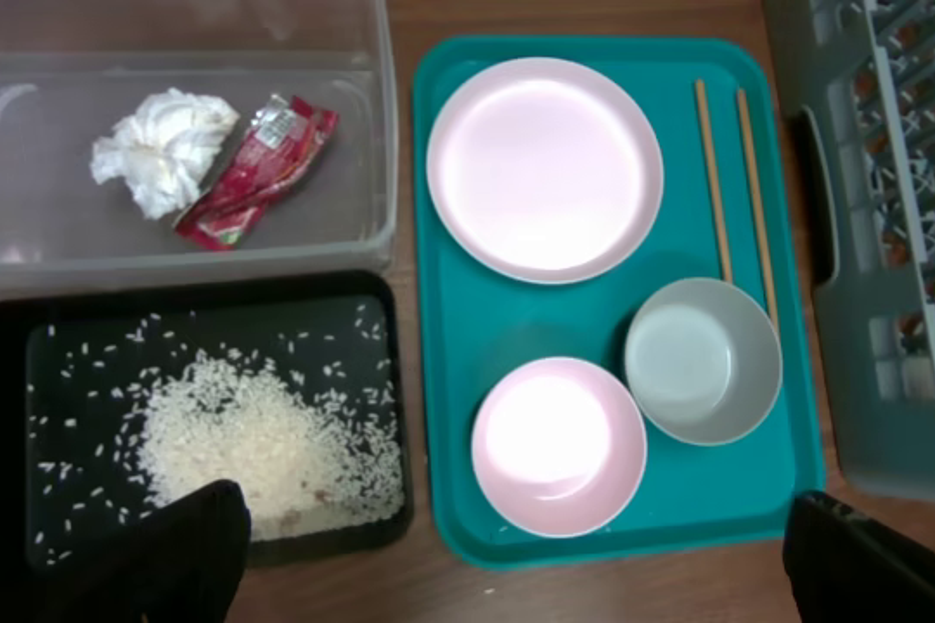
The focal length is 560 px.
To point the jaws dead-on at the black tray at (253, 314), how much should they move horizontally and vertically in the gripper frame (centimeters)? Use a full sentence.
The in-plane displacement from the gripper axis to the black tray at (253, 314) amounts to 19.5 cm left and 10.9 cm down.
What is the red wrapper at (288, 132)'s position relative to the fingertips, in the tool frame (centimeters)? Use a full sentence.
Getting the fingertips onto the red wrapper requires moving 17.4 cm left, 0.9 cm up and 36.7 cm forward.
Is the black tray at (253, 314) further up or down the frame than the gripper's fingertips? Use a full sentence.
The black tray at (253, 314) is further up in the frame.
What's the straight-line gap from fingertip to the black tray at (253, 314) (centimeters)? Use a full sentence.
Measured from the fingertips, the black tray at (253, 314) is 37.2 cm away.
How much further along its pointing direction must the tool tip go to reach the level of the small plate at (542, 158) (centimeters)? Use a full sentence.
The gripper's remaining advance to be level with the small plate at (542, 158) is 39.3 cm.
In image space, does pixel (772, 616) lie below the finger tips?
Yes.
